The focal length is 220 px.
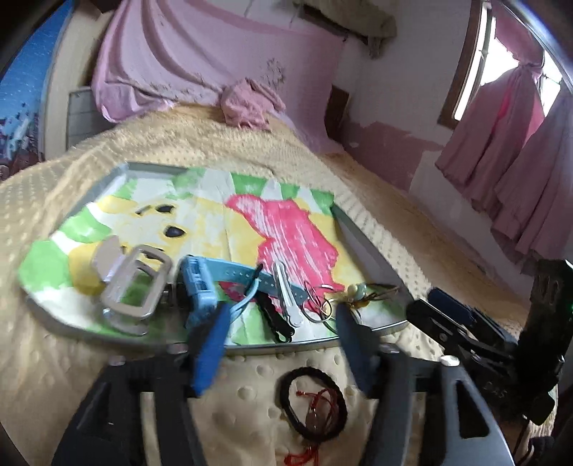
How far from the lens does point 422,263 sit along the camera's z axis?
1.777 feet

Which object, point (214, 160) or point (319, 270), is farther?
point (214, 160)

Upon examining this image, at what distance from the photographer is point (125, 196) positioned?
0.22m

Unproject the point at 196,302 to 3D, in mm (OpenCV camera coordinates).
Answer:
(-49, 30, 117)

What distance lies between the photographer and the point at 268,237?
0.890ft

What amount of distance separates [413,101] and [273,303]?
1.47m

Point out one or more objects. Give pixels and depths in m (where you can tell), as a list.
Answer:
- tray (250,348): 0.121 m
- coloured cloth (201,214): 0.253 m
- red string (315,396)

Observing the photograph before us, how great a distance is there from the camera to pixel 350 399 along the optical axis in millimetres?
132

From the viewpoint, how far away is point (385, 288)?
0.26 m

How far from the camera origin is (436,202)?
918 mm

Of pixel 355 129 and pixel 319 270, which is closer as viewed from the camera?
pixel 319 270

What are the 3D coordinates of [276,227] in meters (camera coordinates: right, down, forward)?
(-0.009, -0.030, 0.294)

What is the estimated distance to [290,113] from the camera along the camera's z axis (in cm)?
136.1

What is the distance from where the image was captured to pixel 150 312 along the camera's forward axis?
4.27 inches

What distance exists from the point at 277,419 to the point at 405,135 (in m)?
1.45

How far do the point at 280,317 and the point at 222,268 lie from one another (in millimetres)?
60

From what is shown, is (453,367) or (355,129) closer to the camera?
(453,367)

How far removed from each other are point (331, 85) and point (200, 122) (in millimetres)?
1191
